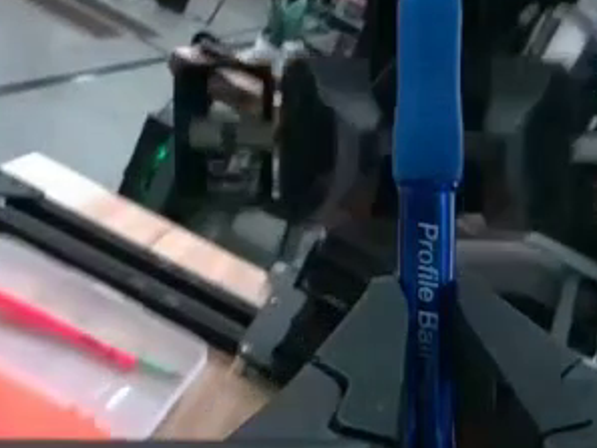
From where this photo was taken, how far away is the point at 455,440 in cm? Round it.

Approximately 9 cm.

In this picture, how far from the camera is the point at 95,408 in cm? Round it.

Approximately 53 cm.

Where in the image do you see the red pen, and how far from the camera (in cm)? If something is missing from the image, reply NOT_FOUND.

49,322, 58 cm

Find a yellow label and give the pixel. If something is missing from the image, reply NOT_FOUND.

NOT_FOUND

